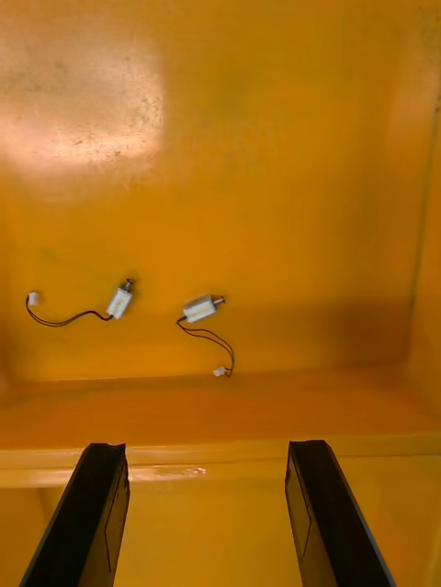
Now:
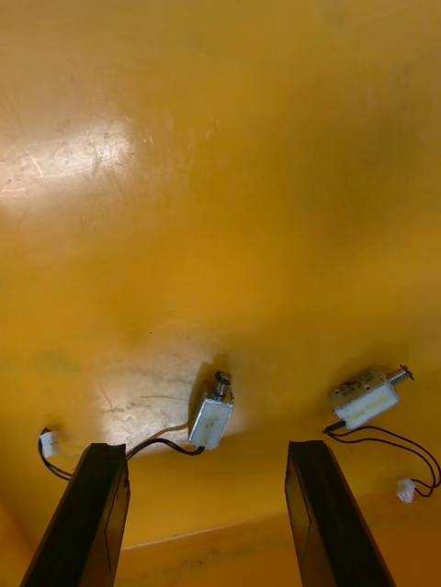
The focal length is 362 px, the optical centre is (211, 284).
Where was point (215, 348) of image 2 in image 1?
[129, 265]
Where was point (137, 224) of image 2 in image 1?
[103, 193]
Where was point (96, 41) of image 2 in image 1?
[101, 111]
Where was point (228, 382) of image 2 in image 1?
[132, 283]
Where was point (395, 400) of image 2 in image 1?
[214, 310]
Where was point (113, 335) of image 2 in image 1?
[79, 246]
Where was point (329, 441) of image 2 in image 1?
[181, 333]
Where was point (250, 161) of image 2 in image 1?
[160, 177]
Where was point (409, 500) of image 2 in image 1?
[218, 374]
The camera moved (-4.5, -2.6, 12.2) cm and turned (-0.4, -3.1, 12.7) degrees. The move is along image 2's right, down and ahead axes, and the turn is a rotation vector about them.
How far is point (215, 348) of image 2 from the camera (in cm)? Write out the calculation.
In image 1: (129, 265)
Lens distortion: small
Corrected for the turn = (129, 265) rotated by (0.4, 3.1, -12.7) degrees = (147, 279)
Shift in y = 279 - 348 = -69 px
Pixels from centre = 279 - 284 = -5 px
Depth = (focal length · move down - pixels from centre · move ahead) / shift = (362 · (-2.6) - (-5) · 12.2) / (-69) = (-941.2 - (-61)) / (-69) = -880.2 / (-69) = 12.8 cm
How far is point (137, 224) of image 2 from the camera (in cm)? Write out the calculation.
In image 1: (103, 193)
Lens distortion: small
Corrected for the turn = (103, 193) rotated by (0.4, 3.1, -12.7) degrees = (106, 215)
Shift in x = 106 - 137 = -31 px
Pixels from centre = 106 - 211 = -105 px
Depth = (focal length · move right - pixels from centre · move ahead) / shift = (362 · (-4.5) - (-105) · 12.2) / (-31) = (-1629 - (-1281)) / (-31) = -348 / (-31) = 11.2 cm
